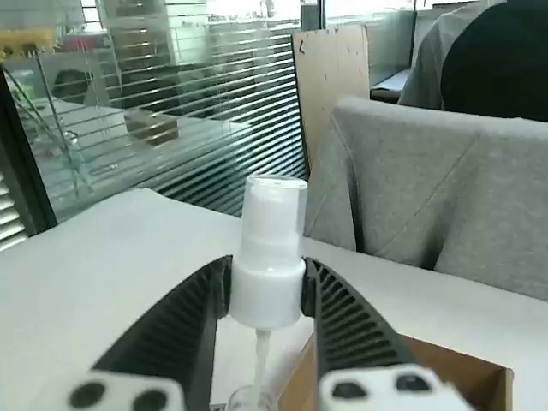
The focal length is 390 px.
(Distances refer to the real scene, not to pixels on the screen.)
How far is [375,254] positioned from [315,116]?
687mm

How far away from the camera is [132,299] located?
0.473 meters

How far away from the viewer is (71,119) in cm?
65.7

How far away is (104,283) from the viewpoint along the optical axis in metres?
0.503

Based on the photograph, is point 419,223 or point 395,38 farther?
point 395,38

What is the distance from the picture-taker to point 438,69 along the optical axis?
0.749 meters

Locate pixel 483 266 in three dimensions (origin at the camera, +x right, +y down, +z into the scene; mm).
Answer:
(226, 69, 436)

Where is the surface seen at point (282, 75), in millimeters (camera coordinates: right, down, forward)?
(2, -362, 1076)

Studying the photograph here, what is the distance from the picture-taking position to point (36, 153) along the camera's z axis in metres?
0.623

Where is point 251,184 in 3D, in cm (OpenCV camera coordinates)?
(-1.0, -0.7, 12.9)

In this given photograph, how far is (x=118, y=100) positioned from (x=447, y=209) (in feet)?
1.967

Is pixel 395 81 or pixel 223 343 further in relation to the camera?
pixel 395 81

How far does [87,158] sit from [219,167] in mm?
331

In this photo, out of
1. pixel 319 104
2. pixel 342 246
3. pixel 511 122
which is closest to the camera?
pixel 511 122

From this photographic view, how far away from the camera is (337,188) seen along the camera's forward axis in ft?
1.670

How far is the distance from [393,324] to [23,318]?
42.4cm

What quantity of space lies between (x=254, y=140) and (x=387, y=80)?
31.19 inches

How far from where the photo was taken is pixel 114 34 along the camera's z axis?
26.65 inches

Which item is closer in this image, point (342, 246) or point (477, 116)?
point (477, 116)

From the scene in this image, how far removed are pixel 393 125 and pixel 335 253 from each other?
0.193 metres

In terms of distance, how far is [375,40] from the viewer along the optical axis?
1.469 meters

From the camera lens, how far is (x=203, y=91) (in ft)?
2.862

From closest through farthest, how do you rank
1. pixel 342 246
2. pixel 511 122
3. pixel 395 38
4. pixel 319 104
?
1. pixel 511 122
2. pixel 342 246
3. pixel 319 104
4. pixel 395 38
